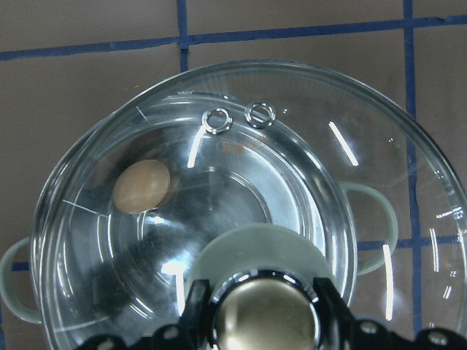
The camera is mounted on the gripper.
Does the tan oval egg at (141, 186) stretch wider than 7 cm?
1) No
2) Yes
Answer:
1
